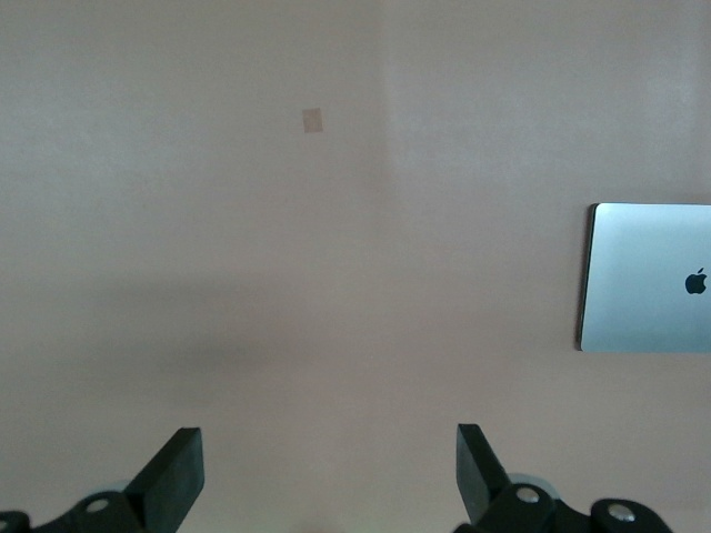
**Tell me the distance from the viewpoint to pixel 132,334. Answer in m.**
Its depth is about 0.595 m.

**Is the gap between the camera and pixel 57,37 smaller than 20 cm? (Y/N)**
N

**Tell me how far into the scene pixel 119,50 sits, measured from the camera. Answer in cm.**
That's 53.6 cm.

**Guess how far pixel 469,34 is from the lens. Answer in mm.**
Somewhere near 542 mm.

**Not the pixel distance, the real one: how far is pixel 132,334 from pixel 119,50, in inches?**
Straight line: 14.6 in.

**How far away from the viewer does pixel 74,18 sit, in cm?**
Depth: 52.8 cm.

